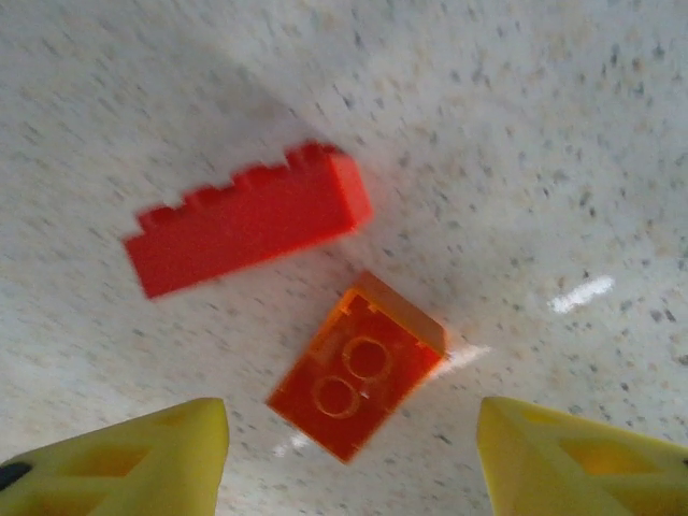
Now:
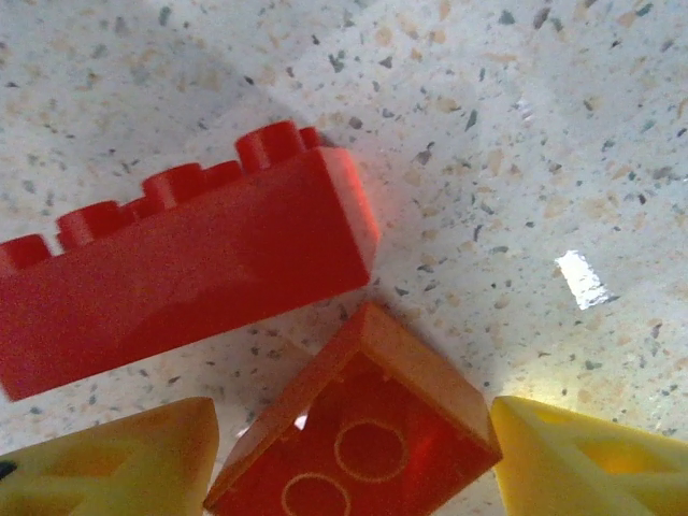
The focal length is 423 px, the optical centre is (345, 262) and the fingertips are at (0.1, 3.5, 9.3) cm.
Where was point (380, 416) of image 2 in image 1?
[371, 334]
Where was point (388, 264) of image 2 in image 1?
[379, 233]
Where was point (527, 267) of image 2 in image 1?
[471, 236]
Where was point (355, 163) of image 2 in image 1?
[358, 166]
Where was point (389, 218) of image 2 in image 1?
[379, 201]
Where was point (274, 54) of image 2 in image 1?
[308, 94]
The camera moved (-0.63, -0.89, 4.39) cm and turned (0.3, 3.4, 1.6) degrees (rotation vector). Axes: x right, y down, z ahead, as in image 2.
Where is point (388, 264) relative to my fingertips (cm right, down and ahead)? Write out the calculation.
In image 1: (379, 233)
Lens distortion: small
With the camera's turn undone = (379, 233) rotated by (-0.3, -3.4, -1.6) degrees = (353, 235)
Disparity in x = 353 - 388 = -35 px
Pixels from centre = 353 - 345 = 8 px
Depth = (focal length × move right - pixels from centre × move ahead) / disparity = (423 × (-0.63) - 8 × 4.39) / (-35) = (-266.49 - 35.12) / (-35) = -301.61 / (-35) = 8.6 cm
Right of the camera = (x - centre x) × depth / focal length = (388 - 345) × 8.6 / 423 = 0.9 cm
Down from the camera = (y - centre y) × depth / focal length = (264 - 262) × 8.6 / 423 = 0.0 cm
From the fingertips = (right, down, depth) - fingertips = (0.9, 0.0, 8.6) - (0.1, 3.5, 9.3) = (0.8, -3.5, -0.7) cm
Between the fingers? no
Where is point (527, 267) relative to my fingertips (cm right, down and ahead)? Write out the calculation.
In image 1: (471, 236)
Lens distortion: small
With the camera's turn undone = (471, 236) rotated by (-0.3, -3.4, -1.6) degrees = (443, 236)
Disparity in x = 443 - 527 = -84 px
Pixels from centre = 443 - 345 = 98 px
Depth = (focal length × move right - pixels from centre × move ahead) / disparity = (423 × (-0.63) - 98 × 4.39) / (-84) = (-266.49 - 430.22) / (-84) = -696.71 / (-84) = 8.3 cm
Right of the camera = (x - centre x) × depth / focal length = (527 - 345) × 8.3 / 423 = 3.6 cm
Down from the camera = (y - centre y) × depth / focal length = (267 - 262) × 8.3 / 423 = 0.1 cm
From the fingertips = (right, down, depth) - fingertips = (3.6, 0.1, 8.3) - (0.1, 3.5, 9.3) = (3.5, -3.4, -1.0) cm
Between the fingers? no
